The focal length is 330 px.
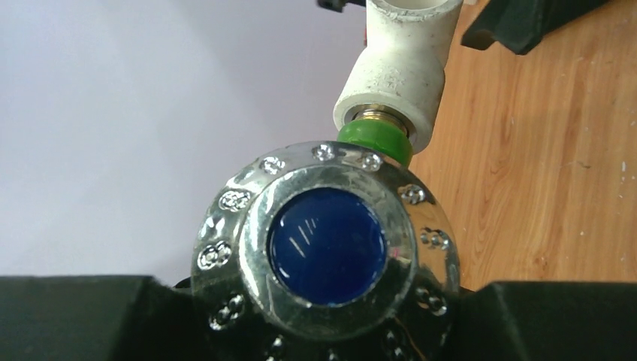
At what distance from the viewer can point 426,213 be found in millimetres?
68

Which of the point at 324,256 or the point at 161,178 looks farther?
the point at 161,178

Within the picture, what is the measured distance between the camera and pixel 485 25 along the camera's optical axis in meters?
0.199

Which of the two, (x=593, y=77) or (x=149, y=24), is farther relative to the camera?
(x=149, y=24)

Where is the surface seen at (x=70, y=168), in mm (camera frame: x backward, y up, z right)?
(-655, 31, -520)

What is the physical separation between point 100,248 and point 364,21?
2.543ft

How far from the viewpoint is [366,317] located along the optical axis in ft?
0.193

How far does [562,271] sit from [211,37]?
734 millimetres

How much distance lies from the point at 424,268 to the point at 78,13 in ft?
2.791

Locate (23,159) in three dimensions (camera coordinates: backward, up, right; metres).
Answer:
(-0.636, 0.049, -0.597)

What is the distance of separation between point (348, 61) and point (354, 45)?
0.135ft

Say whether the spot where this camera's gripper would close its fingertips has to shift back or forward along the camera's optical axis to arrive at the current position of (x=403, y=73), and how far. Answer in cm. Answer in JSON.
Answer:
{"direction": "back", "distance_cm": 3.9}

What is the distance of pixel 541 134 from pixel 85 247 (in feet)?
2.722

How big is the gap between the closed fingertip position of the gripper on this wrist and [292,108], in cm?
62.7

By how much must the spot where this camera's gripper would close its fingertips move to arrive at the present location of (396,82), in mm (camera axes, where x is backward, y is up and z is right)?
(42, 52, 25)

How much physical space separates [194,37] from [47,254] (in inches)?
21.32

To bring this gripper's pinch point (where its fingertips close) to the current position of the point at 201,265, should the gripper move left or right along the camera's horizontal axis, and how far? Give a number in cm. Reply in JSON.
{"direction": "left", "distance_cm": 2.4}

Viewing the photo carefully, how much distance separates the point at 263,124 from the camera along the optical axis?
0.731 metres

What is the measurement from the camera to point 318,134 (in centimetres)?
75.7

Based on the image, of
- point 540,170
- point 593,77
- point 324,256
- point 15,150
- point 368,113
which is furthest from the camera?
point 15,150

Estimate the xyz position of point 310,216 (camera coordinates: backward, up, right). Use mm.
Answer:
(-65, -7, -3)

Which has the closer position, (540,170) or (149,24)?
(540,170)

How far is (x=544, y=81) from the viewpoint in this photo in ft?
1.240

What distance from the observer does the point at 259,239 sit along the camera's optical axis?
65mm

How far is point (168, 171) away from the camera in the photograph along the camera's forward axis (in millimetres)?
695

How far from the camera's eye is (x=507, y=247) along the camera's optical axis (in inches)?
15.60

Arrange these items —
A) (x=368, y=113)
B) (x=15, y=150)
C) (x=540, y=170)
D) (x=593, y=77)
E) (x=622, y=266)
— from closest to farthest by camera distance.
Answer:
(x=368, y=113)
(x=622, y=266)
(x=593, y=77)
(x=540, y=170)
(x=15, y=150)
